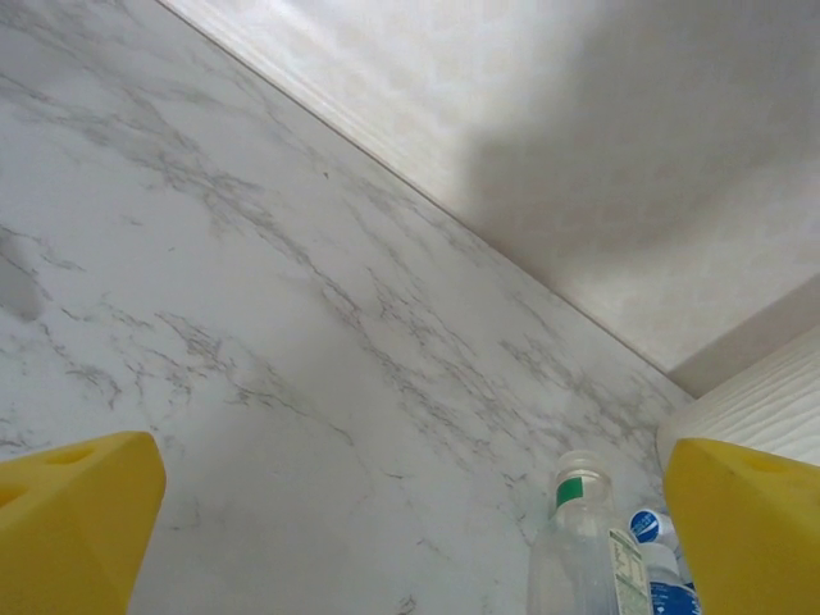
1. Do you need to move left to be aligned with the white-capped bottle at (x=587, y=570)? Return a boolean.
false
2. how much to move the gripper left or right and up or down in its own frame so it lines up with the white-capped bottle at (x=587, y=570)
right: 0.100 m, down: 0.201 m
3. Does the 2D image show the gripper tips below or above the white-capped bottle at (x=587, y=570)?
above
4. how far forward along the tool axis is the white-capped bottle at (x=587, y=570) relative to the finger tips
0.107 m
